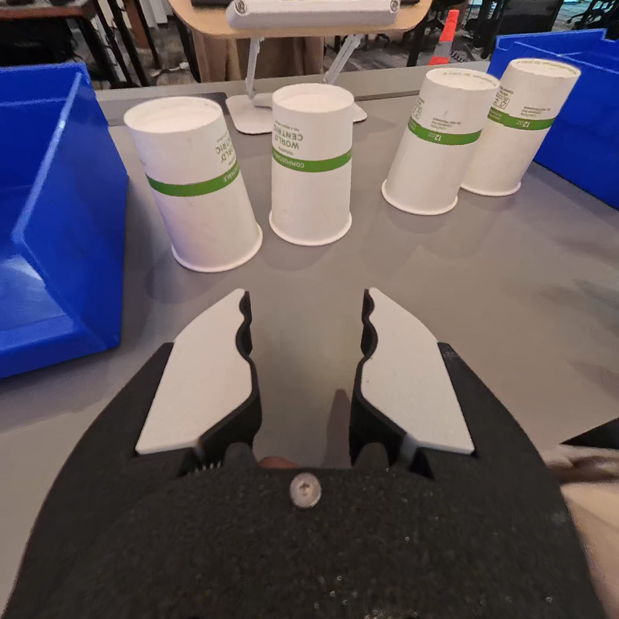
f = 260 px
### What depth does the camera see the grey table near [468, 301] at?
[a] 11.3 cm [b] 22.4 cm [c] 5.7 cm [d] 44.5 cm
b

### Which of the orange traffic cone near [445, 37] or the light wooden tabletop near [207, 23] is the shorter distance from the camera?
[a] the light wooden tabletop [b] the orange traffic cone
a

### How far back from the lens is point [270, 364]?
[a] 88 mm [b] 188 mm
b

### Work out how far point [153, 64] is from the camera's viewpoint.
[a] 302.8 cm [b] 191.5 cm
a

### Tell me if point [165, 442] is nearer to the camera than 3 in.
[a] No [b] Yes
b

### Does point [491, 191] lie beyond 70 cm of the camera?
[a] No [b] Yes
a

